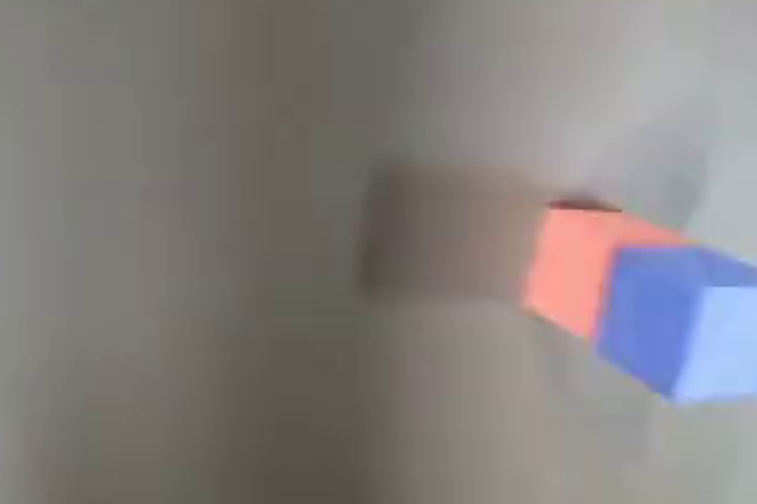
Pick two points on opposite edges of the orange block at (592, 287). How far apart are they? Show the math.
Physical span ~ 7.5 cm
Opposite edges: (574, 333), (623, 213)
Span in the image = sqrt((623 - 574)**2 + (333 - 213)**2) = 130 px
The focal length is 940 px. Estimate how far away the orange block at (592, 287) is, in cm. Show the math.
Depth = focal length * physical span / span in the image = 940 * 7.5 / 130 = 54.2 cm
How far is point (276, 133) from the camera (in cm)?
45.5
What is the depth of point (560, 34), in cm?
49.9
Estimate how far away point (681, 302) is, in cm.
44.1
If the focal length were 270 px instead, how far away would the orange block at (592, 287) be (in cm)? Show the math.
Depth = focal length * physical span / span in the image = 270 * 7.5 / 130 = 15.6 cm
